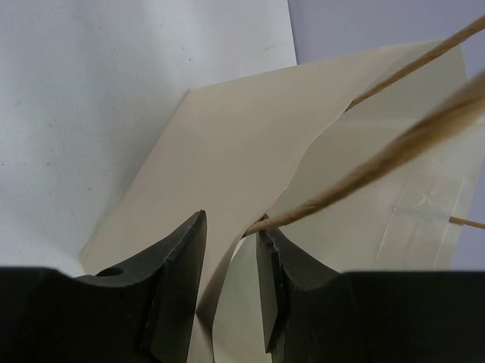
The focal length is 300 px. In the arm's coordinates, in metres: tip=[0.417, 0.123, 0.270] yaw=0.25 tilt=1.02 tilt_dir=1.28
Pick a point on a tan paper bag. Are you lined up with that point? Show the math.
Tan paper bag: pixel (229, 151)
Spot straight below the gripper: (97, 187)
Error right in the image ≈ 0.060 m
Error up in the image ≈ 0.038 m
Image right, in the arm's axes = (cos(yaw), sin(yaw)) = (cos(0.25), sin(0.25)) = (0.969, 0.247)
Image up, in the arm's axes = (-sin(yaw), cos(yaw)) = (-0.247, 0.969)
Move = error right · image right + error up · image up = 0.060 · (0.969, 0.247) + 0.038 · (-0.247, 0.969) = (0.049, 0.052) m
Goal = tip + move = (0.417, 0.123) + (0.049, 0.052) = (0.466, 0.175) m
Distance to move = √(0.049² + 0.052²) = 0.071 m
Lined up (within 0.02 m)? 0.071 ≥ 0.02, so no
